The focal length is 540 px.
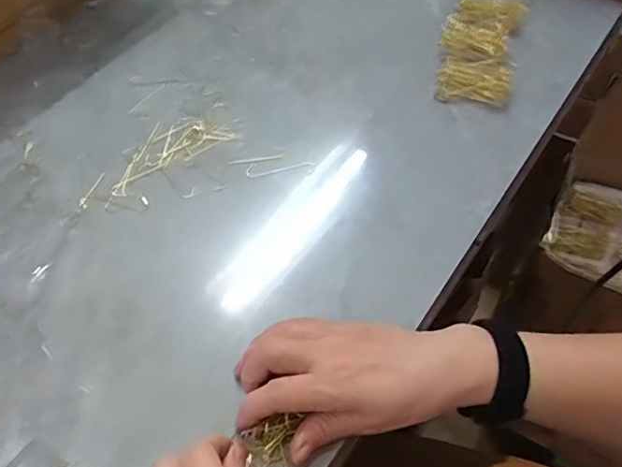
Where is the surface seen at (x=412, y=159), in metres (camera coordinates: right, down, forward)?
(0.095, -0.069, 0.515)

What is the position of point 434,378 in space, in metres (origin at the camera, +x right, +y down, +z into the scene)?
(0.078, 0.092, 0.341)

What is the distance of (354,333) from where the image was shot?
1.209 feet

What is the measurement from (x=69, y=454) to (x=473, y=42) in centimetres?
55.3

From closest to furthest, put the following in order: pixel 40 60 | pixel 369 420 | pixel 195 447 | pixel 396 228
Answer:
pixel 195 447 → pixel 369 420 → pixel 396 228 → pixel 40 60

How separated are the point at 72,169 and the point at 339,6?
383 millimetres

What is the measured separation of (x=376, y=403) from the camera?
33.8cm

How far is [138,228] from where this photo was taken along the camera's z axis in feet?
1.568

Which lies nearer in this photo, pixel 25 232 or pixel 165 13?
pixel 25 232

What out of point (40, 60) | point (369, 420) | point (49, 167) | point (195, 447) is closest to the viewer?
point (195, 447)

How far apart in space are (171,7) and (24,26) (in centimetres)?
18.1

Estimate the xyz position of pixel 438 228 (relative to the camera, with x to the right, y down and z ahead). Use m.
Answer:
(0.109, -0.004, 0.468)

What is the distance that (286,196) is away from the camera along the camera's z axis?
0.492 meters

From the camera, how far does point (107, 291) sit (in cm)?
44.1

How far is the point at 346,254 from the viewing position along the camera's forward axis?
0.446m

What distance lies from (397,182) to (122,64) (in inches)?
14.19

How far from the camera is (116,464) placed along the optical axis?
356mm

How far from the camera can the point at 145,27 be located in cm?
67.9

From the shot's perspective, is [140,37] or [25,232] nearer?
[25,232]

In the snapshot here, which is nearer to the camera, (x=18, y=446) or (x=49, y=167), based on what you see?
(x=18, y=446)

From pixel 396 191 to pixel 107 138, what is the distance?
0.298 metres

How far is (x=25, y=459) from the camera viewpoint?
14.02 inches

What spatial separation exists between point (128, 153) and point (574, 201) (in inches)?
24.91
